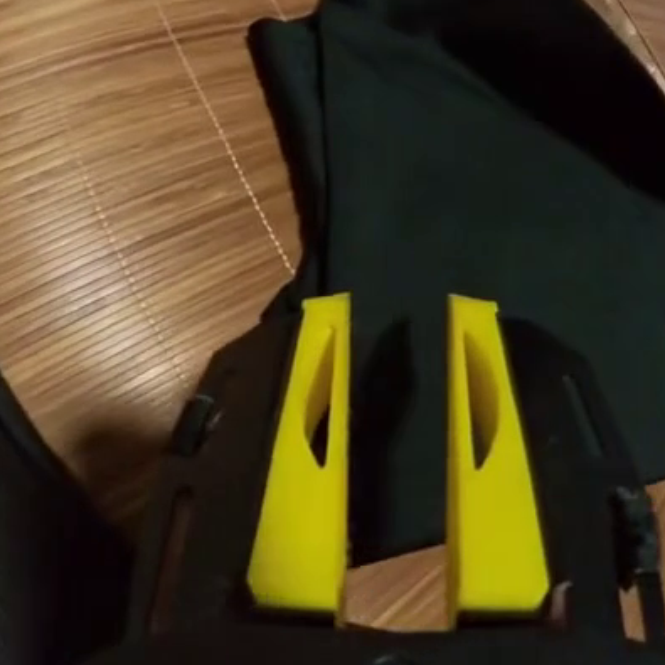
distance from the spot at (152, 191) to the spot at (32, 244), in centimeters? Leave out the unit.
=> 6.6
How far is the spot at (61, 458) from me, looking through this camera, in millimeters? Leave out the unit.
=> 199
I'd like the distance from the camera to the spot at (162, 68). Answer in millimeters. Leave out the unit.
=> 242
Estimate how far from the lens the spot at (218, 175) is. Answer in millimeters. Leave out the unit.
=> 248
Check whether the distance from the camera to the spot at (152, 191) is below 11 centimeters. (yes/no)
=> No.
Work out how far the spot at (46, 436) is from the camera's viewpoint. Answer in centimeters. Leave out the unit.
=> 19.8
